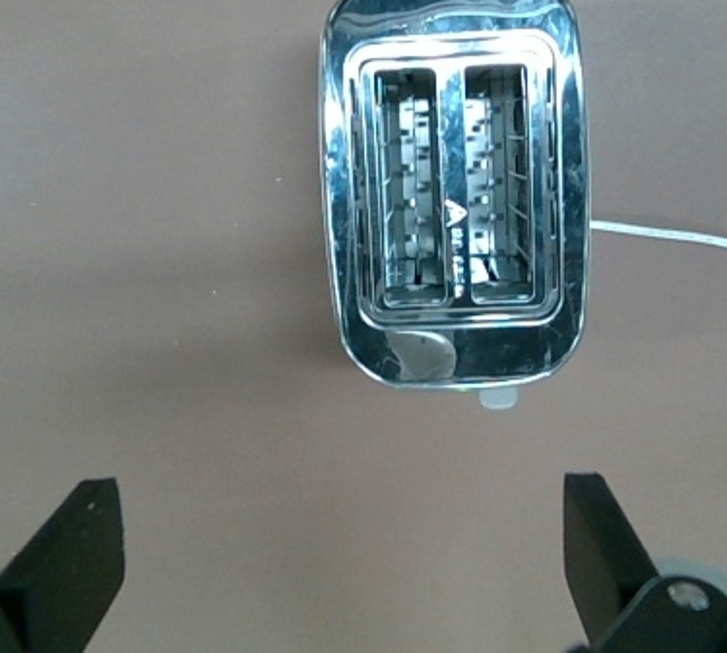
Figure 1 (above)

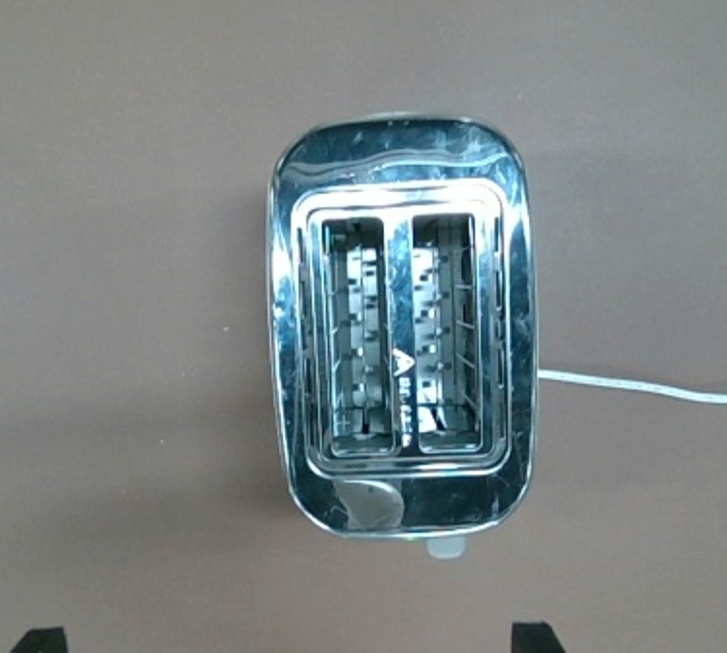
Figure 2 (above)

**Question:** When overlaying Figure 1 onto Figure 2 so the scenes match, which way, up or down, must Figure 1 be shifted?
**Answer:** Down

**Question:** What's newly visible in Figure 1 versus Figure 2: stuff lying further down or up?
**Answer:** Down

